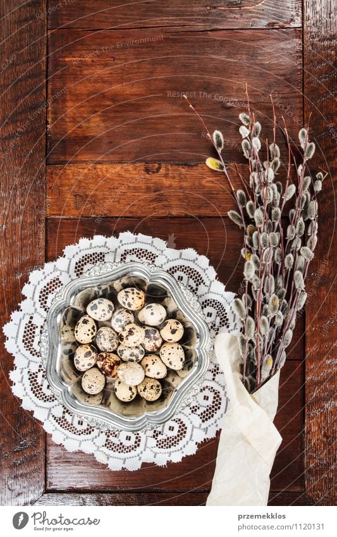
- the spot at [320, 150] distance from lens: 736mm
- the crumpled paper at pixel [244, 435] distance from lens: 691mm
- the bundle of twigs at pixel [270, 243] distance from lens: 677mm
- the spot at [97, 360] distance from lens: 685mm
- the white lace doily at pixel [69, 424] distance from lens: 723mm
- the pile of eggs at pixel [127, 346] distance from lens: 679mm
